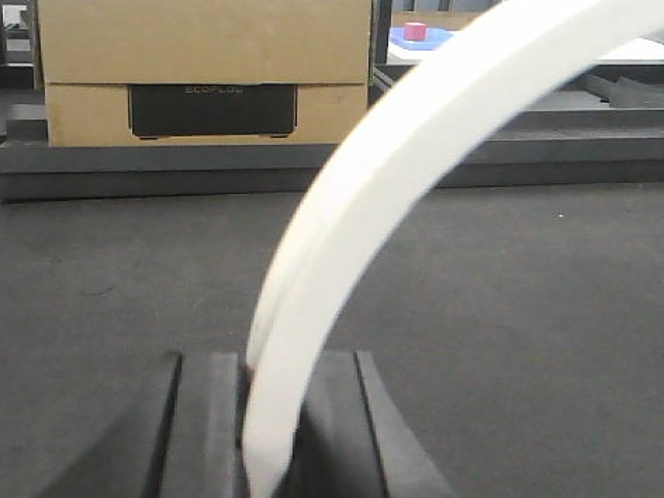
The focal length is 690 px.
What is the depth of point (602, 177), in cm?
105.9
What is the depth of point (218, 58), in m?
0.94
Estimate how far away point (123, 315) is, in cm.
70.1
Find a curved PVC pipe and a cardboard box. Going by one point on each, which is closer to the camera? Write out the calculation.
Curved PVC pipe: at (546, 34), depth ≈ 7.4 cm
Cardboard box: at (159, 68), depth ≈ 93.0 cm
Compare the depths: 7.4 < 93.0
Closer: curved PVC pipe
